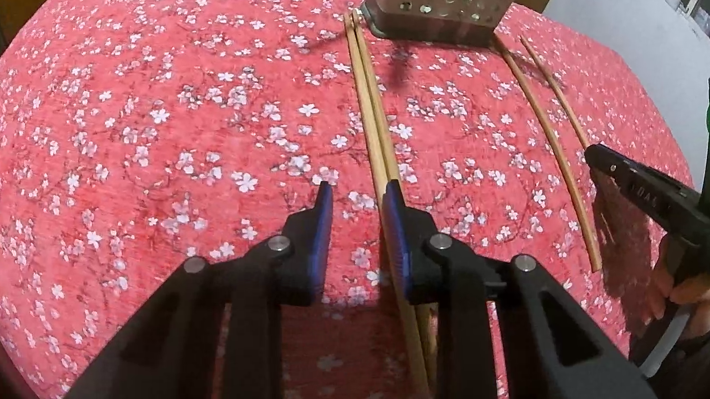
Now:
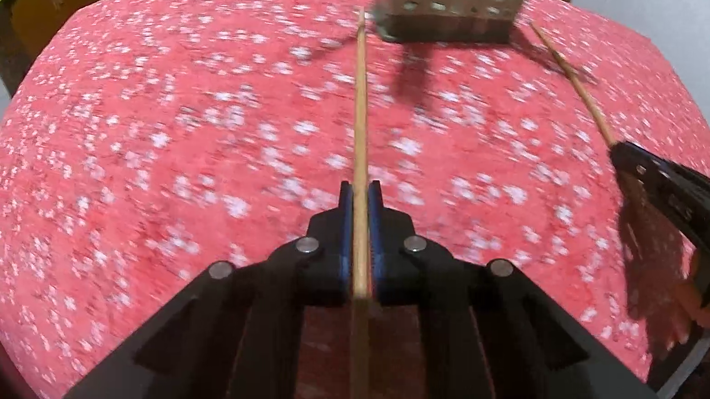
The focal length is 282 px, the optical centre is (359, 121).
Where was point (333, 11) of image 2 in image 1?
[328, 5]
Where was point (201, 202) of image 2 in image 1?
[207, 178]
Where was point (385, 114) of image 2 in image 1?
[381, 102]
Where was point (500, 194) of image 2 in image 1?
[484, 177]
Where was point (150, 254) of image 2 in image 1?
[152, 232]
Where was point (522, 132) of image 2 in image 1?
[501, 126]
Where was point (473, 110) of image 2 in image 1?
[458, 103]
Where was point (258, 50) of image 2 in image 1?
[257, 36]
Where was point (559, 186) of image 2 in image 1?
[535, 174]
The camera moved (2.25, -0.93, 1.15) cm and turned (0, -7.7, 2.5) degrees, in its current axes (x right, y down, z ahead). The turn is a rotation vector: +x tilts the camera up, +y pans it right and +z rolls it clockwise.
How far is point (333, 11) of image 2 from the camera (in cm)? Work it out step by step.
Match in image 1: (328, 5)
Lens distortion: too large to triangulate
Depth by eye ≈ 23.3 cm
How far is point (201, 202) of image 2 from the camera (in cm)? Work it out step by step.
Match in image 1: (207, 178)
Lens distortion: too large to triangulate
Depth by eye ≈ 12.1 cm
